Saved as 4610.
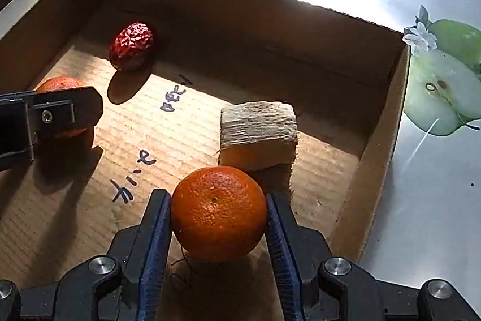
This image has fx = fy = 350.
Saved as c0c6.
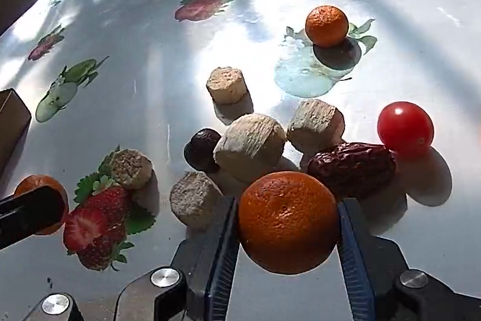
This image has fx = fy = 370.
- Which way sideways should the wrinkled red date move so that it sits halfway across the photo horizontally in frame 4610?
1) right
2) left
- 1)
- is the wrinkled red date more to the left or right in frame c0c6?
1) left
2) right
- 2)
